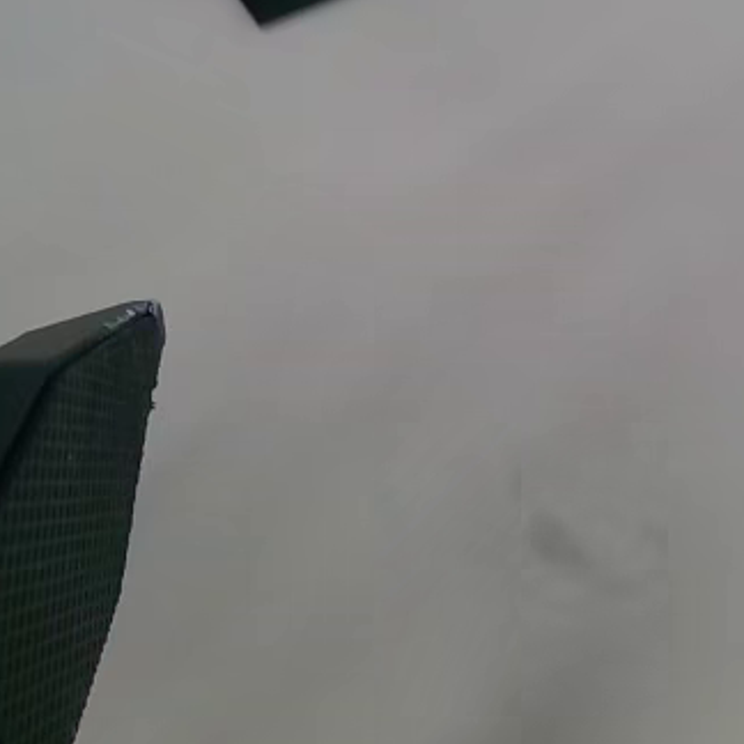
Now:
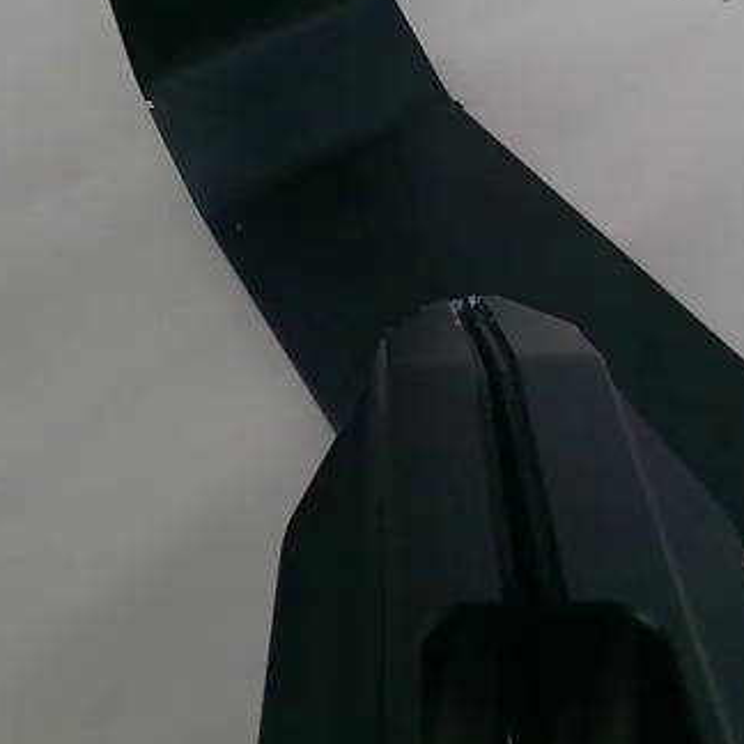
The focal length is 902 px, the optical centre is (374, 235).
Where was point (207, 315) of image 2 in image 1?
out of view
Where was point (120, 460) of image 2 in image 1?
out of view
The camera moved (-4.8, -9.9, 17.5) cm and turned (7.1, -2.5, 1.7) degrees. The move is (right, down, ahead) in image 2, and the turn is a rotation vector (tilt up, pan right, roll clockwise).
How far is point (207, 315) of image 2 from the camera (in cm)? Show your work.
In image 1: out of view, so can't triangulate
Estimated depth ≈ 13.7 cm
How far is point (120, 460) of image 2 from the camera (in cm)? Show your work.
In image 1: out of view, so can't triangulate
Estimated depth ≈ 12.0 cm
